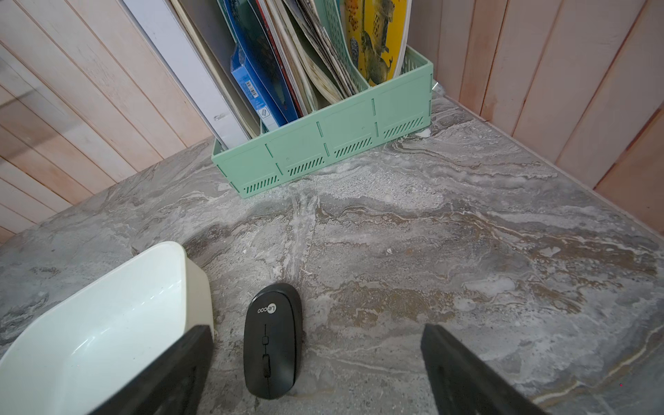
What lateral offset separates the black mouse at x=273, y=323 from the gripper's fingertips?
It's 4.7 centimetres left.
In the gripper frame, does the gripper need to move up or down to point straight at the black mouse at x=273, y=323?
It's down.
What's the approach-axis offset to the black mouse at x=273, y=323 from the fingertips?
The black mouse at x=273, y=323: 9.5 centimetres.
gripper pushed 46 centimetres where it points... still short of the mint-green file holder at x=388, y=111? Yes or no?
No.
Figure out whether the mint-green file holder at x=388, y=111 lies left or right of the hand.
Right.
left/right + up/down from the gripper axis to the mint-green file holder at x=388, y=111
You'd move 9.8 centimetres right and 5.0 centimetres up.
